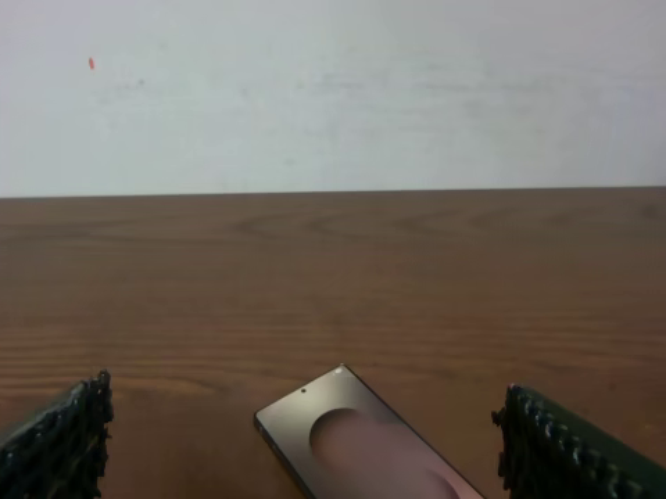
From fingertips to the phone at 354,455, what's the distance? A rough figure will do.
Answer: The gap is 19cm.
